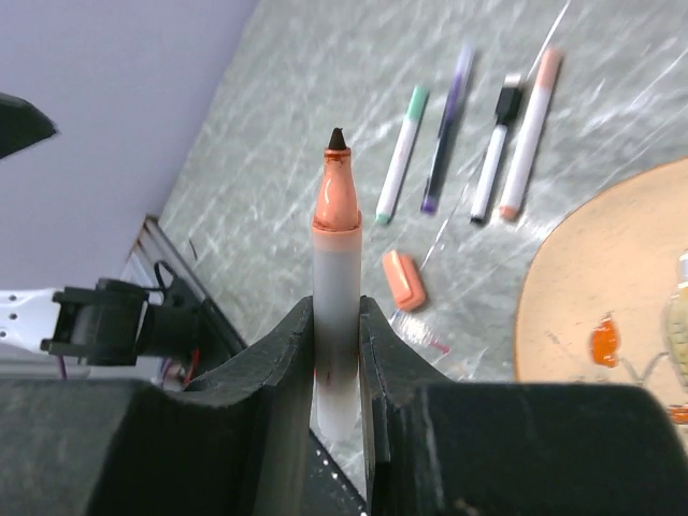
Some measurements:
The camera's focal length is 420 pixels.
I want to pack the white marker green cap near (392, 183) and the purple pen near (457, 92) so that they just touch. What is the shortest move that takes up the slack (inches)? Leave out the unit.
1.2
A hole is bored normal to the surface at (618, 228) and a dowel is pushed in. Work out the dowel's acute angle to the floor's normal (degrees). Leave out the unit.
27
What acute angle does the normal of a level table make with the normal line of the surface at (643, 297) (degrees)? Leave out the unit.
3
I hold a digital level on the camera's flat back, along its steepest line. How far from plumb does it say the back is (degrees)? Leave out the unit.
45
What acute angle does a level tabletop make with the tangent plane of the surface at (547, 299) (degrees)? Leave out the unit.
31
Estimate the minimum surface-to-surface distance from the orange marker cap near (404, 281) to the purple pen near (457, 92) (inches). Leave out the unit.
1.4
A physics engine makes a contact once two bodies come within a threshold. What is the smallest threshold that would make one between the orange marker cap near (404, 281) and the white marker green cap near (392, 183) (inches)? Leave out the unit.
1.5
